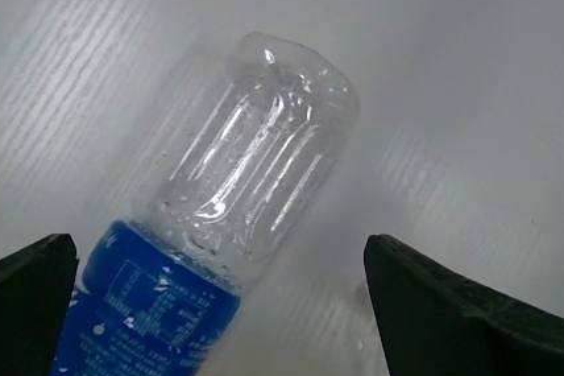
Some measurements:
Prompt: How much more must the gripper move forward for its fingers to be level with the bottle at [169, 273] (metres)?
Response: 0.011 m

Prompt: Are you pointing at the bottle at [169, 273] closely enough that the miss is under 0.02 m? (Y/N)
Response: N

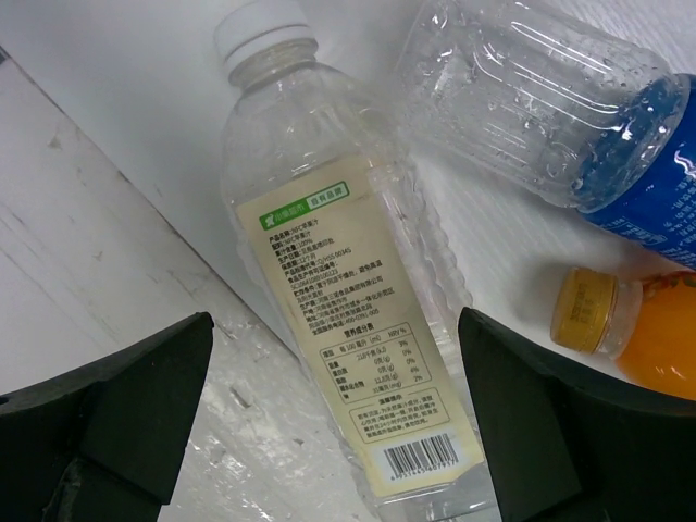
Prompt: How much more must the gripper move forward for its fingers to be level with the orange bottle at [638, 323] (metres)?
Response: 0.018 m

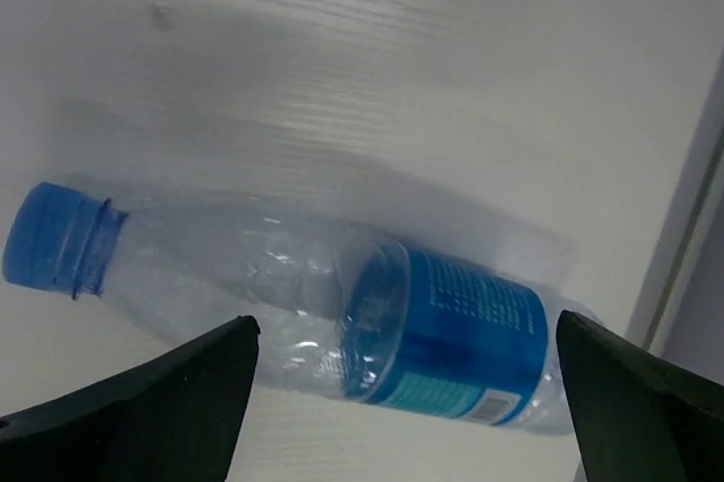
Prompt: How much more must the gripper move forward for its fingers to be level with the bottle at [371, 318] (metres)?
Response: 0.026 m

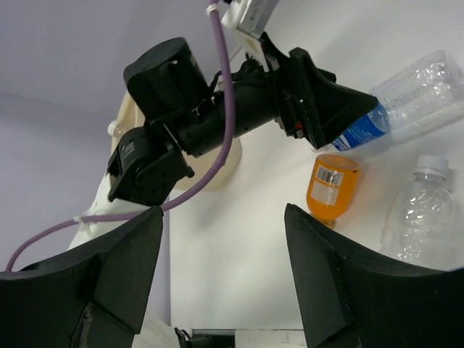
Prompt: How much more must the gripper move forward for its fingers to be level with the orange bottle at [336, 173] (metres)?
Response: 0.166 m

